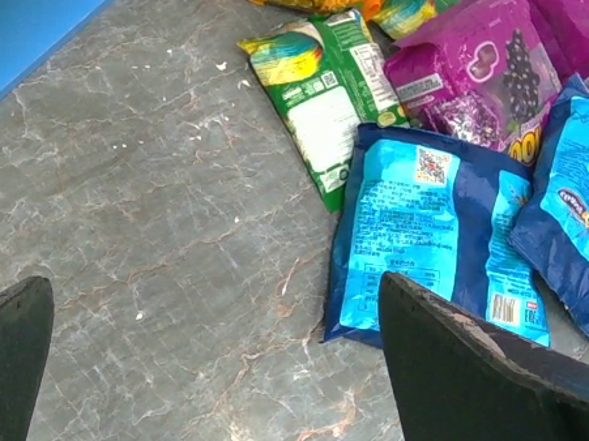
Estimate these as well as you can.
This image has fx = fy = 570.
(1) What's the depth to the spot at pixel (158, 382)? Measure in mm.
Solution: roughly 370mm
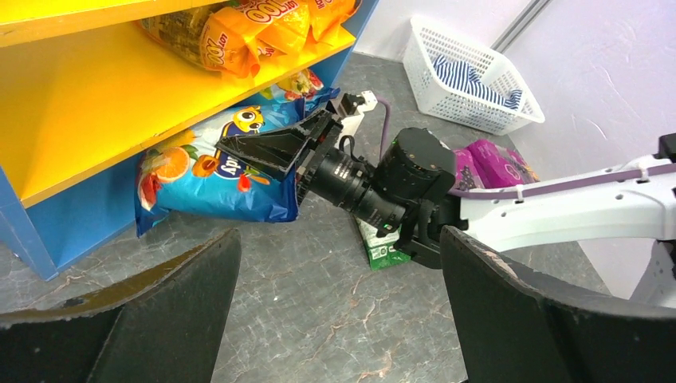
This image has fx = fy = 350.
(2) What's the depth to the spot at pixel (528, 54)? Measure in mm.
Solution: roughly 921mm
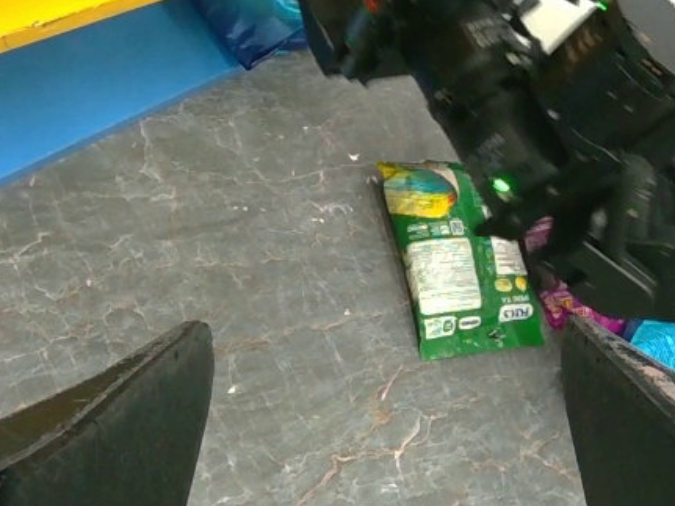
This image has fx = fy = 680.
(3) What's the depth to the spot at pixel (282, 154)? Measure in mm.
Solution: roughly 525mm
